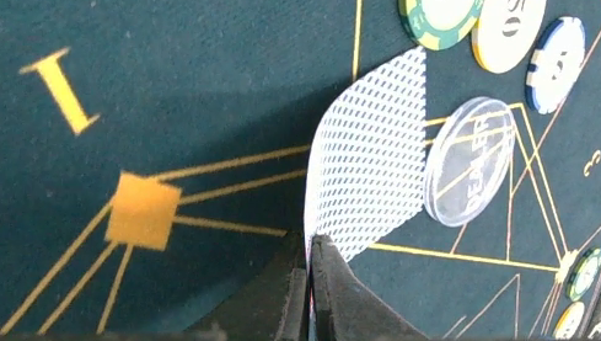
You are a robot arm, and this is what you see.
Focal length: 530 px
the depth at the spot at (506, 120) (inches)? 8.0 inches.
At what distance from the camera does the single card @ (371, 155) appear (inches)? 6.4 inches.
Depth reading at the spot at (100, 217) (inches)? 4.5 inches.
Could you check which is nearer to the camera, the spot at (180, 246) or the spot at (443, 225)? The spot at (180, 246).
